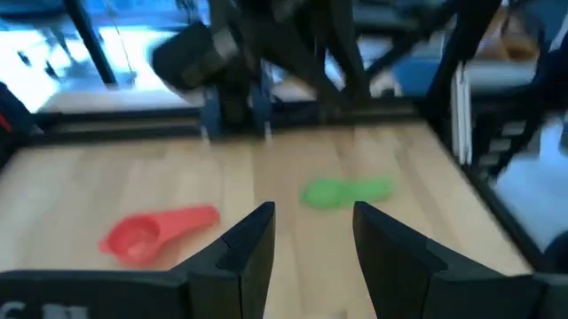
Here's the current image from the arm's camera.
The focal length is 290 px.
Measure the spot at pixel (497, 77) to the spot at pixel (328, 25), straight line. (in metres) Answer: About 0.650 metres, straight-line.
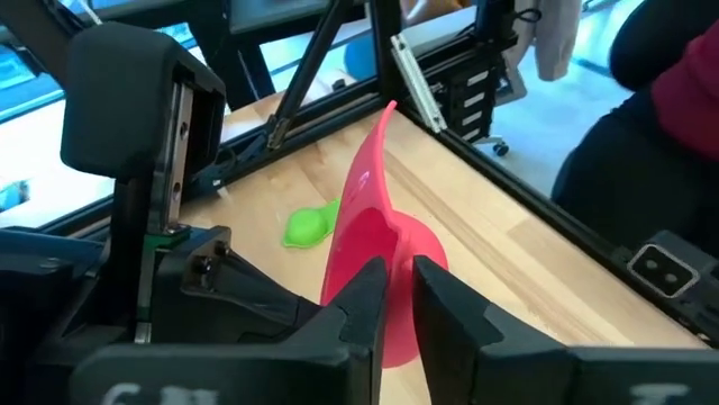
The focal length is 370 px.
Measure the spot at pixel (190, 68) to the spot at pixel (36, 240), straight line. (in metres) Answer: About 0.088 metres, straight-line.
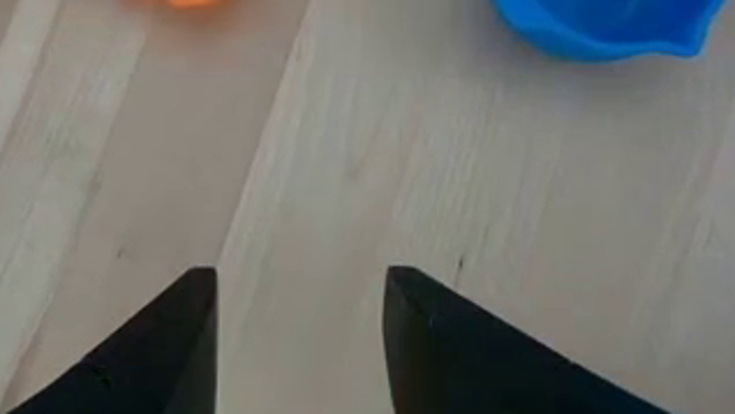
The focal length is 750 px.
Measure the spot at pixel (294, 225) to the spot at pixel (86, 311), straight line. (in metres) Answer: About 0.079 metres, straight-line.
